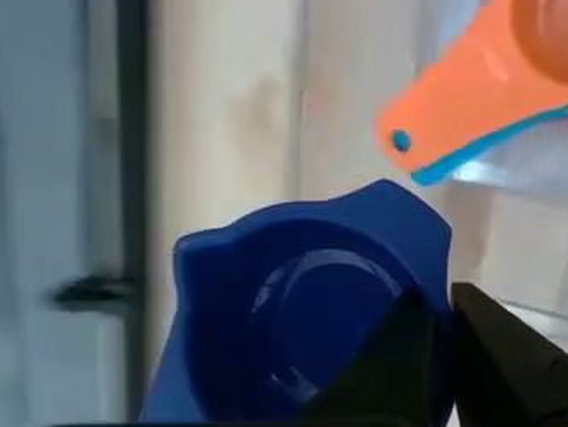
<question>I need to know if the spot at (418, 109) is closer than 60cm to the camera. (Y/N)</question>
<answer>Y</answer>
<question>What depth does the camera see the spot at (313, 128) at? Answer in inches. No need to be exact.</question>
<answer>Depth: 13in.</answer>
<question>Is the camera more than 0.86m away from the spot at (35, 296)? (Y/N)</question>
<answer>N</answer>
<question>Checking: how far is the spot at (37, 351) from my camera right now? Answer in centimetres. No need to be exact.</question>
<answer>Estimated at 54cm.</answer>
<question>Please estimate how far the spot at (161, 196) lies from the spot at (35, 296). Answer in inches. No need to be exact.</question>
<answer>Estimated: 7in.</answer>
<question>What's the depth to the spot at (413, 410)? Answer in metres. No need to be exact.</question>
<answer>The camera is 0.06m from the spot at (413, 410).</answer>
